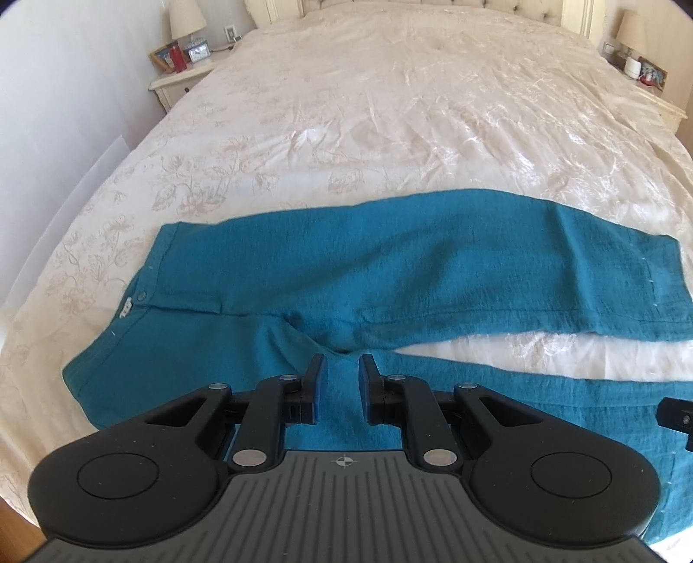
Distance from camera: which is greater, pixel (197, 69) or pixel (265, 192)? Pixel (197, 69).
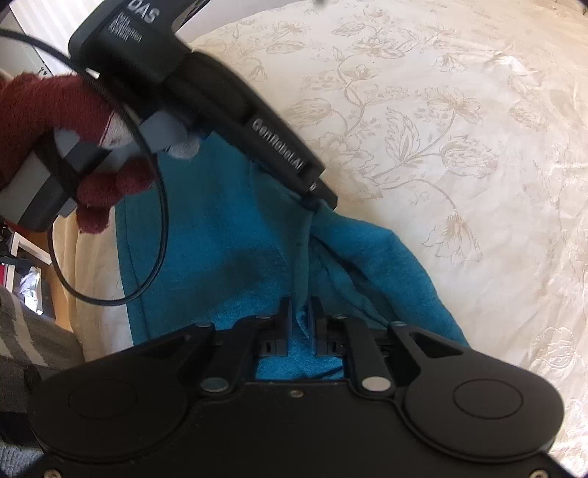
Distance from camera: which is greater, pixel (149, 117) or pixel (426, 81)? Pixel (426, 81).
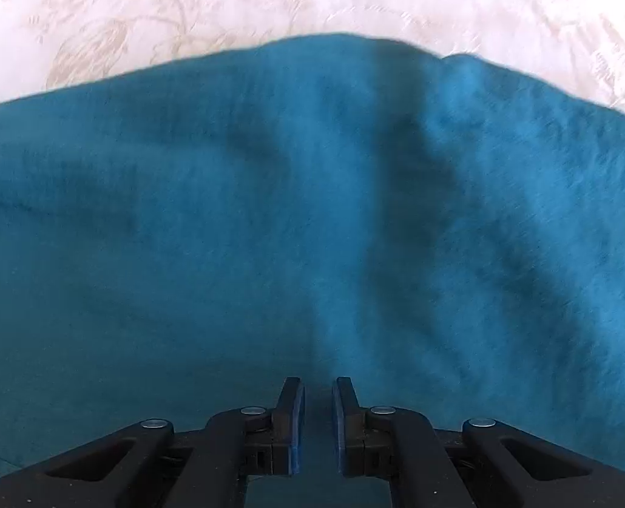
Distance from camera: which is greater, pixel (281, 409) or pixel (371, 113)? Pixel (371, 113).
